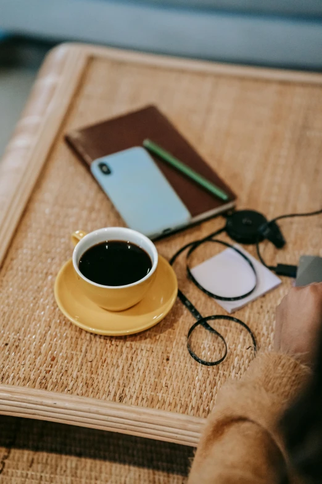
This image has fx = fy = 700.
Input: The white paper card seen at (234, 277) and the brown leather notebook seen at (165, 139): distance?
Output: 9.6 inches
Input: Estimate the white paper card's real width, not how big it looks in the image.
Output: roughly 3.0 inches
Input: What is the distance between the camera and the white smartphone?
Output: 33.5 inches from the camera.
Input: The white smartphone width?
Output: Just about 2.7 inches.
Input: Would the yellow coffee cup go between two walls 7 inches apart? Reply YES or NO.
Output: YES.
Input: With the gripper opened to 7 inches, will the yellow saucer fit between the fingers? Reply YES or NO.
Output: YES.
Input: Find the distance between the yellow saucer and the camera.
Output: 28.6 inches from the camera.
